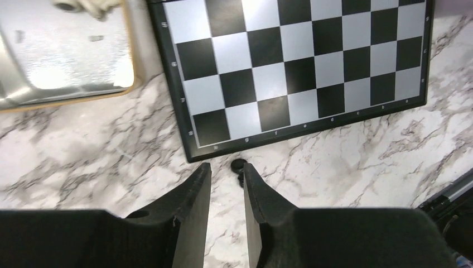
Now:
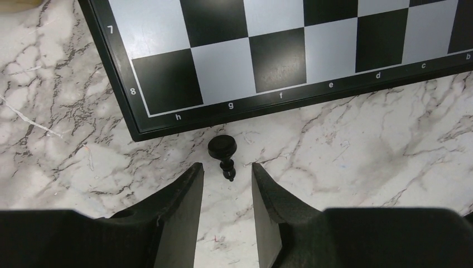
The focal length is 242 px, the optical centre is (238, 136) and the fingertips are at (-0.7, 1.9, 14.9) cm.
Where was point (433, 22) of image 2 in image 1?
[358, 90]
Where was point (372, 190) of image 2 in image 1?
[340, 194]
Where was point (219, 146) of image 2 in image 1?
[238, 165]
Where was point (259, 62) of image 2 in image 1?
[262, 115]
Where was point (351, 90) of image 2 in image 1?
[318, 128]
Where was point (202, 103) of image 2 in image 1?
[230, 138]
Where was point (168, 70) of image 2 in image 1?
[212, 120]
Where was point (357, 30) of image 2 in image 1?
[317, 95]
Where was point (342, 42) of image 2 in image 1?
[309, 102]
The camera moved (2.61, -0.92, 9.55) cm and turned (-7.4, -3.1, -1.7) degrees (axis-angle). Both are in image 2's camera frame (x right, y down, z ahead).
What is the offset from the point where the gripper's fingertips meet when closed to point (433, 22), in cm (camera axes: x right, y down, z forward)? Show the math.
Same point in image 1: (358, 90)
Lens distortion: small
Corrected for the turn = (358, 90) rotated by (7.4, 3.1, 1.7) degrees = (381, 59)
Shift in x = 381 - 433 = -52 px
Pixels from centre = 381 - 238 = 143 px
Depth = (focal length * move right - pixels from centre * move ahead) / shift = (242 * 2.61 - 143 * 9.55) / (-52) = (631.62 - 1365.65) / (-52) = -734.03 / (-52) = 14.1 cm
Right of the camera ≈ 11.5 cm
Down from the camera ≈ -6.8 cm
From the fingertips = (right, down, depth) - fingertips = (11.5, -6.8, 14.1) - (-0.7, 1.9, 14.9) = (12.2, -8.7, -0.8) cm
If I closed now, would that point be between the fingertips? no
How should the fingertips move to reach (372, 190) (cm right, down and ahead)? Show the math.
Same point in image 1: (340, 194)
Lens distortion: small
Corrected for the turn = (340, 194) rotated by (7.4, 3.1, 1.7) degrees = (352, 166)
Shift in y = 166 - 190 = -24 px
Pixels from centre = 166 - 136 = 30 px
Depth = (focal length * move down - pixels from centre * move ahead) / shift = (242 * (-0.92) - 30 * 9.55) / (-24) = (-222.64 - 286.5) / (-24) = -509.14 / (-24) = 21.2 cm
Right of the camera = (x - centre x) * depth / focal length = (372 - 238) * 21.2 / 242 = 11.7 cm
Down from the camera = (y - centre y) * depth / focal length = (190 - 136) * 21.2 / 242 = 4.7 cm
From the fingertips = (right, down, depth) - fingertips = (11.7, 4.7, 21.2) - (-0.7, 1.9, 14.9) = (12.4, 2.8, 6.3) cm
If I closed now, would that point be between the fingertips? no
